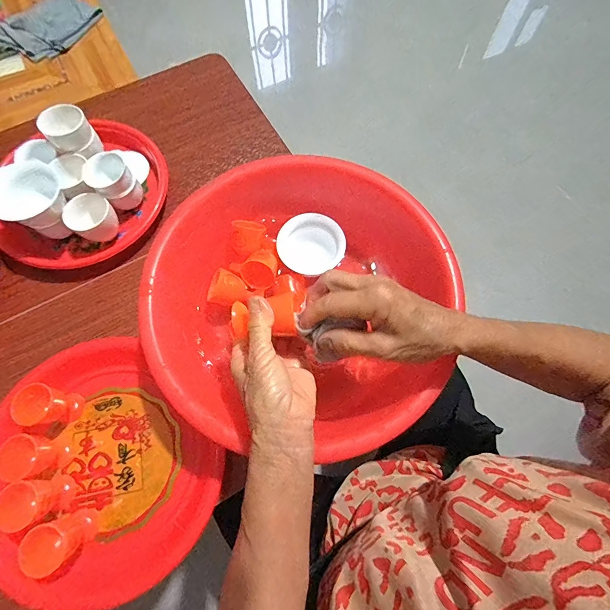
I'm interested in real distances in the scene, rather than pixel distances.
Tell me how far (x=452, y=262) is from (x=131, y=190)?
41.5 centimetres

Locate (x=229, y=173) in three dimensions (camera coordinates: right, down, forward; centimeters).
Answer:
(-8.5, -14.8, 37.7)

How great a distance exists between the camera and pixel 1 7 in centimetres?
67.6

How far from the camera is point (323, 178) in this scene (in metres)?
0.394

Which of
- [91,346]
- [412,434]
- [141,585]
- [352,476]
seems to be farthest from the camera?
[412,434]

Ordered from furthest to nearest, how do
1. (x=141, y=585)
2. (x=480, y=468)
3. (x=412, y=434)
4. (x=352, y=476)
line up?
1. (x=412, y=434)
2. (x=352, y=476)
3. (x=141, y=585)
4. (x=480, y=468)

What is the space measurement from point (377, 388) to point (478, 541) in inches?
5.86

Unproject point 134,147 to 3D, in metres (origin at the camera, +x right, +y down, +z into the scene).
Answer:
(-0.258, -0.239, 0.507)

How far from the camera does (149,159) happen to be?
19.98 inches

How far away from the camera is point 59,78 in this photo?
2.026 ft

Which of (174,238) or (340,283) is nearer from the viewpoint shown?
(340,283)

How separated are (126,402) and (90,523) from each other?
0.125 m

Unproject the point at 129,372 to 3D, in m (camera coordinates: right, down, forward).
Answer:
(-0.218, 0.084, 0.414)

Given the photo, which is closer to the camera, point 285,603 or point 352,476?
point 285,603

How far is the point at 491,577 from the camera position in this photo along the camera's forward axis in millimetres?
207

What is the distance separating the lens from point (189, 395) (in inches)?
12.19

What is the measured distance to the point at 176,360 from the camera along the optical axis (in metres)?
0.328

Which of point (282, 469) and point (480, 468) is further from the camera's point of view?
point (480, 468)

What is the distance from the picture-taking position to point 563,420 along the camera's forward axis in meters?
0.456

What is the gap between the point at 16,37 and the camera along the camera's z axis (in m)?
0.633

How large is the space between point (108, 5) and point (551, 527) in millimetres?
2393

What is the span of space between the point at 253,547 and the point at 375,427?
13.2 centimetres

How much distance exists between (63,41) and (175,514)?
0.850 metres
